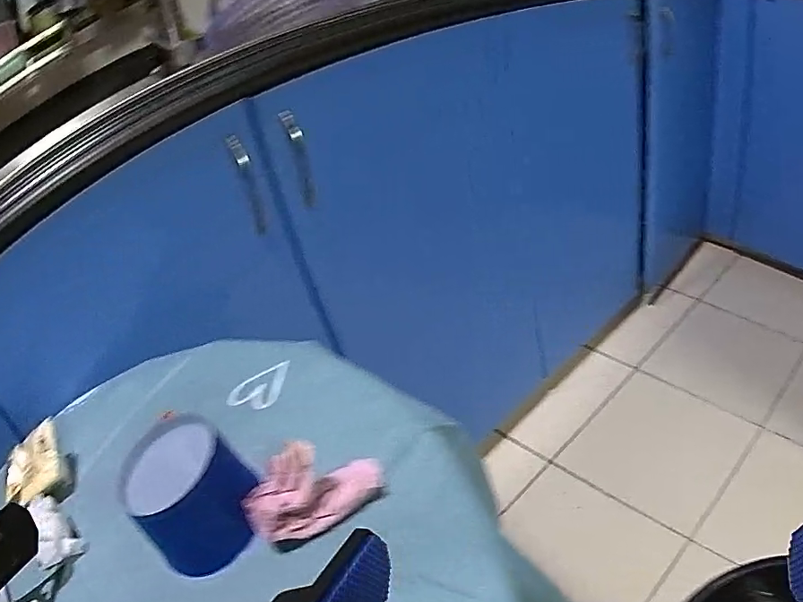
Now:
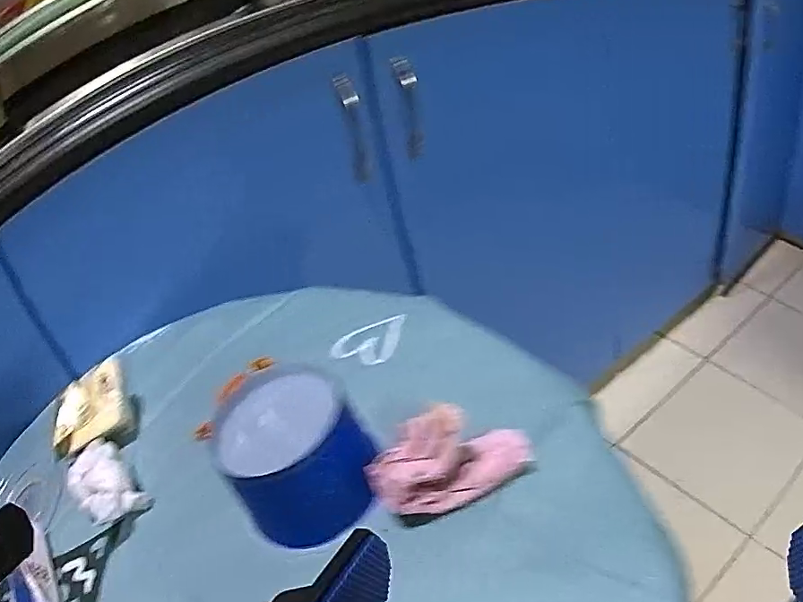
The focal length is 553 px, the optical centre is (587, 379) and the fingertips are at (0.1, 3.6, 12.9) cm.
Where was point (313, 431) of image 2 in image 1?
[193, 474]
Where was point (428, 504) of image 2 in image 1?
[296, 531]
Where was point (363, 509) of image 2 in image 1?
[248, 539]
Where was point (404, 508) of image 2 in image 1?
[275, 535]
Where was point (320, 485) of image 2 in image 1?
[208, 520]
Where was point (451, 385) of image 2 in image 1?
[326, 423]
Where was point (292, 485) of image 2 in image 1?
[186, 522]
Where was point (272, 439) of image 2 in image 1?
[166, 483]
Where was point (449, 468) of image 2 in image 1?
[310, 497]
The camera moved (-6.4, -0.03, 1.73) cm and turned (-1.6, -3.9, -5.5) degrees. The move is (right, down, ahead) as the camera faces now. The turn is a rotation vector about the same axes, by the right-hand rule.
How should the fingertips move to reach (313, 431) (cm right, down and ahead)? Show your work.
Same point in image 1: (193, 474)
Lens distortion: too large to triangulate
Estimated depth ~ 21.4 cm
Right of the camera ~ -11.7 cm
Down from the camera ~ 2.2 cm
From the fingertips = (right, down, depth) - fingertips = (-11.7, 2.2, 21.4) - (0.1, 3.6, 12.9) = (-11.8, -1.4, 8.5) cm
Between the fingers? no
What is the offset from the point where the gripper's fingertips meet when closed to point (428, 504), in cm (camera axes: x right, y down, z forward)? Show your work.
Same point in image 1: (296, 531)
Lens distortion: too large to triangulate
Estimated depth ~ 23.6 cm
Right of the camera ~ -7.1 cm
Down from the camera ~ 5.6 cm
From the fingertips = (right, down, depth) - fingertips = (-7.1, 5.6, 23.6) - (0.1, 3.6, 12.9) = (-7.2, 2.0, 10.7) cm
Between the fingers? no
